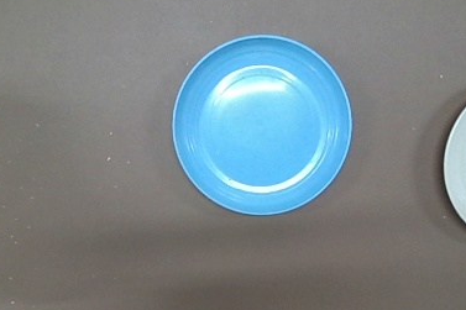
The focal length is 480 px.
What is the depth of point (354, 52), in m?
0.542
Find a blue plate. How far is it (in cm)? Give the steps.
Location: (262, 114)
Opposite edges: (173, 125), (351, 125)
Size in pixels = 351 − 173 = 178 px
Real size ≈ 19.8 cm
Depth = focal length × real size ÷ size in pixels = 480 × 19.8 ÷ 178 = 53.4 cm
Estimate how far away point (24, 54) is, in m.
0.542
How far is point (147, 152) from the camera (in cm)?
55.7
